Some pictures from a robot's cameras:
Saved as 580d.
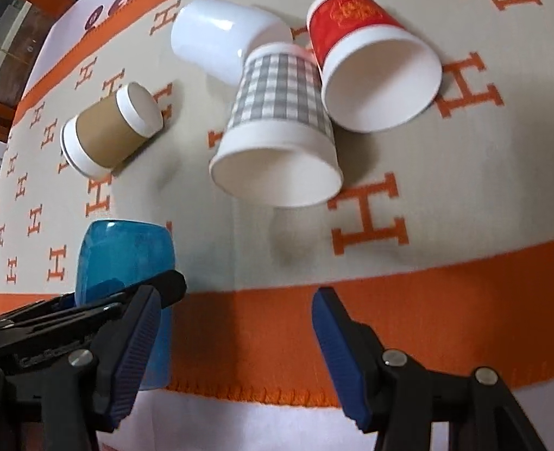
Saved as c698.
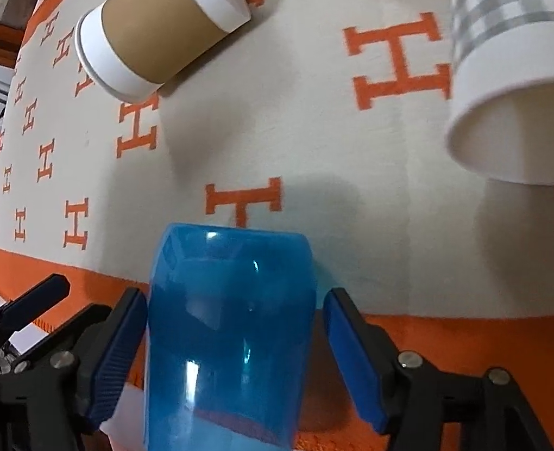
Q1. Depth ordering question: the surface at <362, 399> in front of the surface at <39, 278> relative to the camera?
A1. yep

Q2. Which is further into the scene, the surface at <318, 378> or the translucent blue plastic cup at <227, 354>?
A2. surface at <318, 378>

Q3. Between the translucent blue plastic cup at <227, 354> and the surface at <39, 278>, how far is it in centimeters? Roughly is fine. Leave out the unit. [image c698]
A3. 30

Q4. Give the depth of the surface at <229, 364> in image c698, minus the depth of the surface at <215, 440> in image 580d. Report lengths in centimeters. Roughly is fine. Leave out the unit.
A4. -10

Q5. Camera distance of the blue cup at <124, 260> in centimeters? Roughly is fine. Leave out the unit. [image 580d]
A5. 18

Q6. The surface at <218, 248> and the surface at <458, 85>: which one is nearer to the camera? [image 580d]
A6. surface at <458, 85>

